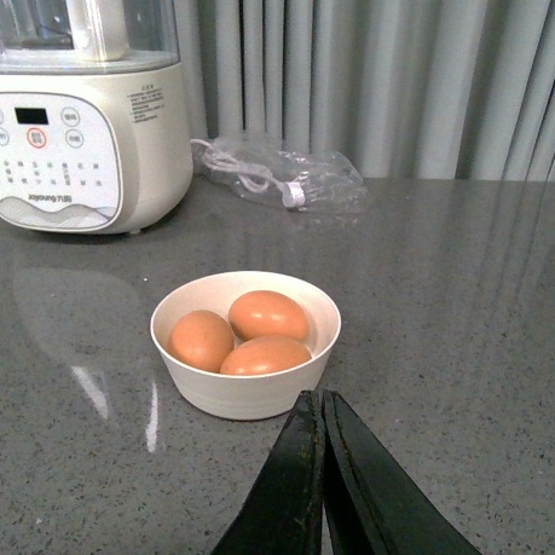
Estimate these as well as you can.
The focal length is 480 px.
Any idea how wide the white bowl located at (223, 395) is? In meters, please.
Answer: 0.110 meters
